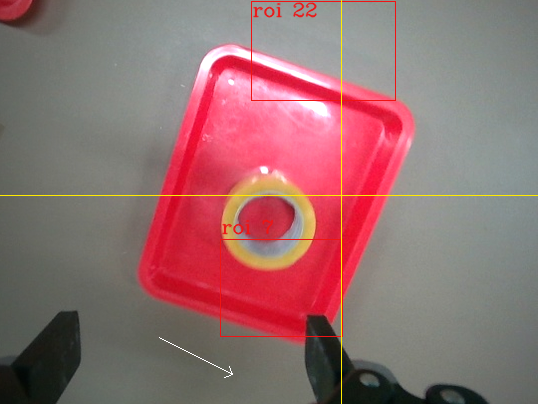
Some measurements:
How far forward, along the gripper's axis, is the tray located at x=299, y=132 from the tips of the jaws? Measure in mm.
332
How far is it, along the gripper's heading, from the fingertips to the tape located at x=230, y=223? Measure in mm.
301
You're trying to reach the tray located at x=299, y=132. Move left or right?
right
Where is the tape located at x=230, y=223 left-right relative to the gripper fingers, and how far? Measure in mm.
24 right
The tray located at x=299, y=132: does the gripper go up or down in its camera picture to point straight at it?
up
